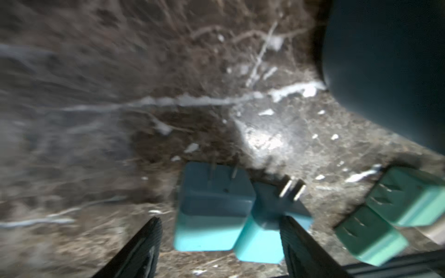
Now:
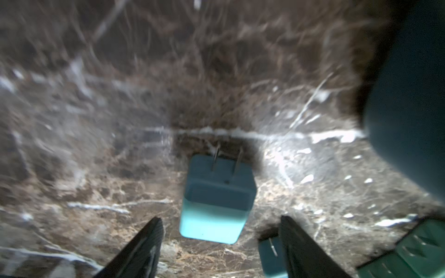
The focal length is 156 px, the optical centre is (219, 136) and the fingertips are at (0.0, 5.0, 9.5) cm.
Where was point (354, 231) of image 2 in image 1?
[328, 192]
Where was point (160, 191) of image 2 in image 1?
[107, 188]
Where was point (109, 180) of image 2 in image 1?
[32, 185]
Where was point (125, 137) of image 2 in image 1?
[37, 124]
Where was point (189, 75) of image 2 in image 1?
[106, 27]
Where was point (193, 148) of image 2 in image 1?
[136, 126]
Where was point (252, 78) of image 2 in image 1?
[190, 26]
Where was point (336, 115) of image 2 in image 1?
[294, 66]
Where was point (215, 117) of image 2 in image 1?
[155, 82]
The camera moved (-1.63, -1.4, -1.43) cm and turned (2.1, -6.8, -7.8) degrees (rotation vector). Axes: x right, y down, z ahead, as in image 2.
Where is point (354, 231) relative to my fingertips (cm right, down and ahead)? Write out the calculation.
Same point in image 1: (328, 192)
Lens distortion: small
With the camera's turn undone = (328, 192) rotated by (-2.1, 6.8, 7.8) degrees = (350, 222)
Shift in y = 222 − 231 = -9 px, too small to triangulate
Depth ≈ 13.2 cm
Right of the camera ≈ 11.5 cm
Down from the camera ≈ 7.6 cm
From the fingertips = (right, down, depth) − fingertips = (11.5, 7.6, 13.2) − (0.0, 5.0, 9.5) = (11.5, 2.6, 3.7) cm
Between the fingers? no
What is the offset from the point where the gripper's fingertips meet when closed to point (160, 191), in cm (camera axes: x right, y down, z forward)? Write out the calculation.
Same point in image 1: (107, 188)
Lens distortion: small
With the camera's turn undone = (107, 188) rotated by (-2.1, 6.8, 7.8) degrees = (126, 177)
Shift in x = 126 − 160 = -34 px
Pixels from centre = 126 − 219 = -93 px
Depth = (focal length × move right − pixels from centre × move ahead) ÷ shift = (156 × (-1.63) − (-93) × (-1.43)) ÷ (-34) = (-254.28 − 132.99) ÷ (-34) = -387.27 ÷ (-34) = 11.4 cm
Right of the camera ≈ -4.3 cm
Down from the camera ≈ 3.8 cm
From the fingertips = (right, down, depth) − fingertips = (-4.3, 3.8, 11.4) − (0.0, 5.0, 9.5) = (-4.3, -1.2, 1.9) cm
Between the fingers? no
